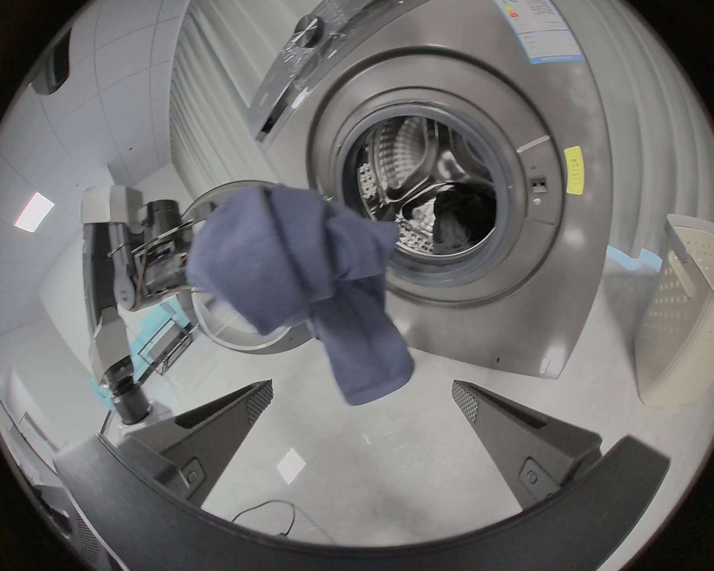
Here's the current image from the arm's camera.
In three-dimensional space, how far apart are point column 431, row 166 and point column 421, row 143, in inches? 2.9 in
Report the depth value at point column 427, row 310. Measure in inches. 17.8 in
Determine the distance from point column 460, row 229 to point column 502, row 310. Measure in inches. 8.5 in
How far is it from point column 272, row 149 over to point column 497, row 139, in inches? 18.3 in
